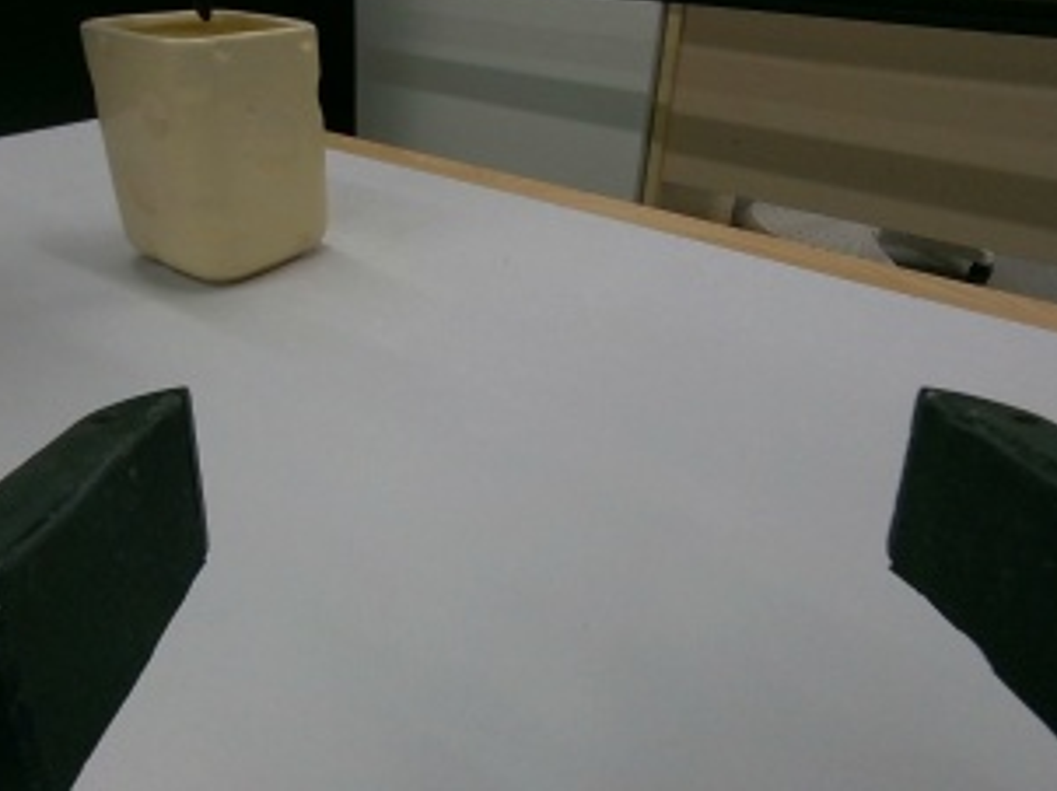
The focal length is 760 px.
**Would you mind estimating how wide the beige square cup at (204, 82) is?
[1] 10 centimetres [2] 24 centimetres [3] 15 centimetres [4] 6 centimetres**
1

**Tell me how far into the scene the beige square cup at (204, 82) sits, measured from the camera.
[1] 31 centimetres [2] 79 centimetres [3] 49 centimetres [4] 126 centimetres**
1

